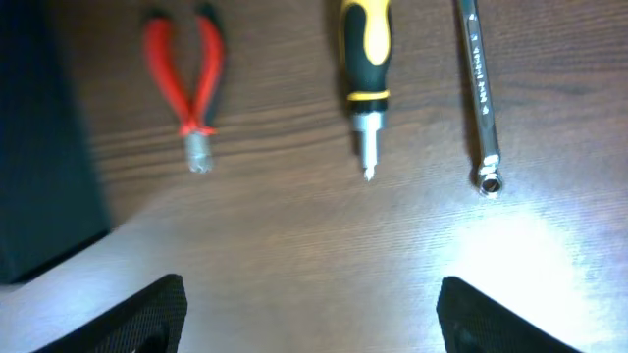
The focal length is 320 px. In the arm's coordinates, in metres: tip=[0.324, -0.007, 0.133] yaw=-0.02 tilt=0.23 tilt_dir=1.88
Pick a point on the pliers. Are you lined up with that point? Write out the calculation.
Pliers: at (194, 111)
Going straight down, the gripper lands at: (326, 184)
Gap right in the image ≈ -0.089 m
Gap up in the image ≈ 0.052 m
Image right, in the arm's axes = (cos(yaw), sin(yaw)) = (cos(-0.02), sin(-0.02)) = (1.000, -0.020)
Image up, in the arm's axes = (-sin(yaw), cos(yaw)) = (0.020, 1.000)
Move = gap right * image right + gap up * image up = -0.089 * (1.000, -0.020) + 0.052 * (0.020, 1.000) = (-0.088, 0.054) m
Target = tip + move = (0.324, -0.007) + (-0.088, 0.054) = (0.236, 0.047) m
Distance to move = sqrt((-0.088)^2 + 0.054^2) = 0.103 m
Lined up (within 0.02 m)? 0.103 >= 0.02, so no
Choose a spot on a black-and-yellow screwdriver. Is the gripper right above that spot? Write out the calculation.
Black-and-yellow screwdriver: at (365, 14)
Going straight down, the gripper lands at: (326, 184)
Gap right in the image ≈ 0.021 m
Gap up in the image ≈ 0.105 m
Image right, in the arm's axes = (cos(yaw), sin(yaw)) = (cos(-0.02), sin(-0.02)) = (1.000, -0.020)
Image up, in the arm's axes = (-sin(yaw), cos(yaw)) = (0.020, 1.000)
Move = gap right * image right + gap up * image up = 0.021 * (1.000, -0.020) + 0.105 * (0.020, 1.000) = (0.023, 0.105) m
Target = tip + move = (0.324, -0.007) + (0.023, 0.105) = (0.347, 0.098) m
Distance to move = sqrt(0.023^2 + 0.105^2) = 0.107 m
Lined up (within 0.02 m)? 0.107 >= 0.02, so no
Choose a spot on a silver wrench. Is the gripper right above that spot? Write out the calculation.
Silver wrench: at (489, 176)
Going straight down, the gripper lands at: (326, 184)
Gap right in the image ≈ 0.110 m
Gap up in the image ≈ 0.009 m
Image right, in the arm's axes = (cos(yaw), sin(yaw)) = (cos(-0.02), sin(-0.02)) = (1.000, -0.020)
Image up, in the arm's axes = (-sin(yaw), cos(yaw)) = (0.020, 1.000)
Move = gap right * image right + gap up * image up = 0.110 * (1.000, -0.020) + 0.009 * (0.020, 1.000) = (0.110, 0.007) m
Target = tip + move = (0.324, -0.007) + (0.110, 0.007) = (0.434, 0.000) m
Distance to move = sqrt(0.110^2 + 0.007^2) = 0.110 m
Lined up (within 0.02 m)? 0.110 >= 0.02, so no
